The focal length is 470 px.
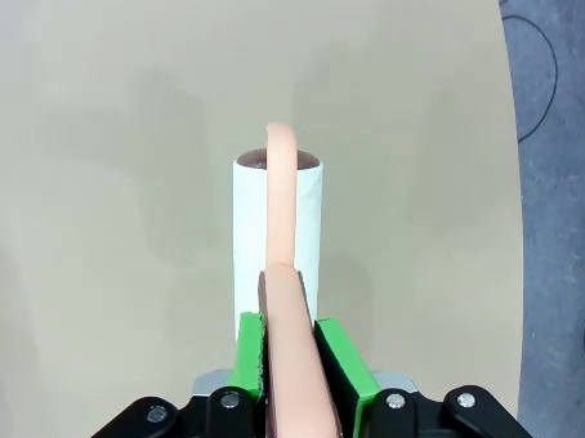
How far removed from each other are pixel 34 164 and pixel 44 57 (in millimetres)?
91

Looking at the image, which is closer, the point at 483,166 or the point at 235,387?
the point at 235,387

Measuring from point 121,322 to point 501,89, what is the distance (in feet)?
1.218

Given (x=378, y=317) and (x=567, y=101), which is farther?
(x=567, y=101)

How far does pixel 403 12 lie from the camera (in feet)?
1.124

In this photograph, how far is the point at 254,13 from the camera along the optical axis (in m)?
0.342

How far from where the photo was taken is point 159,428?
0.092 meters

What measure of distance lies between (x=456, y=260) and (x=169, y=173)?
24.1 centimetres

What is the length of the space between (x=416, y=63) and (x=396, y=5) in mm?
51

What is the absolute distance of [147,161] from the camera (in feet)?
1.163

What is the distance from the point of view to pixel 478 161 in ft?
1.171

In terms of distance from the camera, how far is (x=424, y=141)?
35.5 centimetres

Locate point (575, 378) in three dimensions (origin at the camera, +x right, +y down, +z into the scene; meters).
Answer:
(0.875, 0.500, 1.214)

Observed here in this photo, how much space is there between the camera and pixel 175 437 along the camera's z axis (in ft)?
0.309

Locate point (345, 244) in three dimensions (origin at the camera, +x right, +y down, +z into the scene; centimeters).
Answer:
(4.2, 2.0, 36.3)

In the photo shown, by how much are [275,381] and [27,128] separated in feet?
1.124

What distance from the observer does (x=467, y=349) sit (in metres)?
0.375

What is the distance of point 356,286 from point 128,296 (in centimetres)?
18.6

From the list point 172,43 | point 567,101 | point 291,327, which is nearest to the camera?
point 291,327

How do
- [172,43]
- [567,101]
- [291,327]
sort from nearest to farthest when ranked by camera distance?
[291,327] → [172,43] → [567,101]

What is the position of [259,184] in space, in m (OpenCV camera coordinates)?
(-0.013, -0.014, 0.191)

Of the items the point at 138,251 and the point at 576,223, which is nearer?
the point at 138,251

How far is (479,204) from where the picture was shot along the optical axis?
1.184 feet
